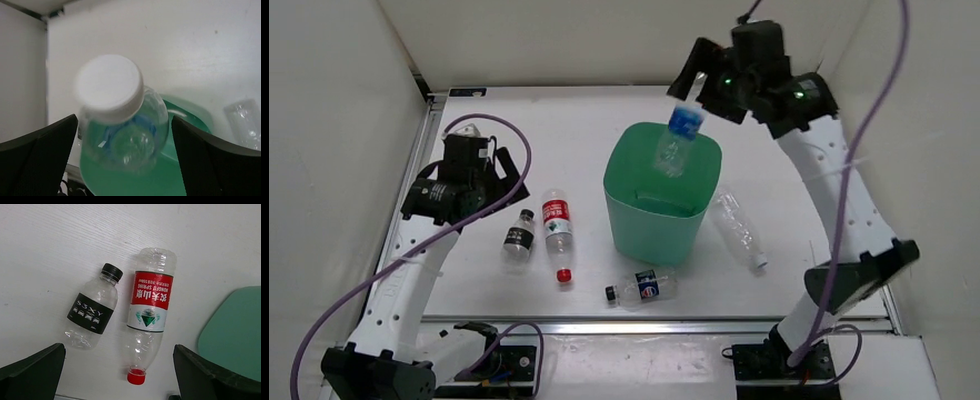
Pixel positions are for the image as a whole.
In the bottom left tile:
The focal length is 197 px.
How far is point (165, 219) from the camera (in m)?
0.336
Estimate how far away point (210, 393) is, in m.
0.085
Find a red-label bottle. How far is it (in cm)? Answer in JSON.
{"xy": [148, 312], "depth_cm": 30.2}
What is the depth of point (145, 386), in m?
0.397
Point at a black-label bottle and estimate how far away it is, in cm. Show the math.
Pixel: (93, 313)
Opposite edges: (73, 347), (114, 266)
Size in pixels = sqrt((114 - 73)^2 + (347 - 266)^2) = 91 px
Actual size: about 13.6 cm
Distance = focal length * actual size / size in pixels = 197 * 13.6 / 91 = 29.4 cm
